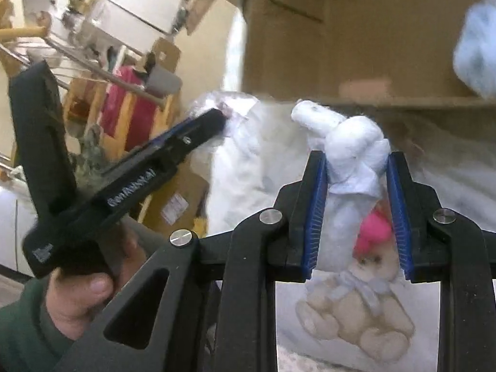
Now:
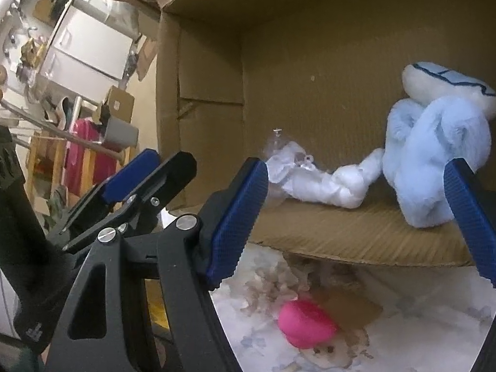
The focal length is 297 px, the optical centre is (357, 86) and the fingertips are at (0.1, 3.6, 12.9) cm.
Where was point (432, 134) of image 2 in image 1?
out of view
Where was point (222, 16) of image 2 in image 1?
out of view
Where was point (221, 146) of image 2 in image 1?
[301, 54]
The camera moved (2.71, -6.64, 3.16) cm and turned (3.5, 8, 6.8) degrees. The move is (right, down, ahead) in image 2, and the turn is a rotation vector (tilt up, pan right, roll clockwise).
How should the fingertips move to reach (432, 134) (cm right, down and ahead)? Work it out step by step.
Same point in image 1: out of view, so can't triangulate
Depth by eye ≈ 14.0 cm
Right of the camera ≈ 3.6 cm
Down from the camera ≈ 2.4 cm
Offset = (right, down, depth) − fingertips = (3.6, 2.4, 14.0) − (0.1, 3.6, 12.9) = (3.5, -1.2, 1.1) cm
Between the fingers? maybe
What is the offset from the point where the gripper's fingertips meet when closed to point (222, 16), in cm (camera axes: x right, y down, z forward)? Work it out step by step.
Same point in image 1: out of view, so can't triangulate
Depth by eye ≈ 26.2 cm
Right of the camera ≈ -13.2 cm
Down from the camera ≈ -6.8 cm
Offset = (right, down, depth) − fingertips = (-13.2, -6.8, 26.2) − (0.1, 3.6, 12.9) = (-13.3, -10.4, 13.3) cm
Between the fingers? no
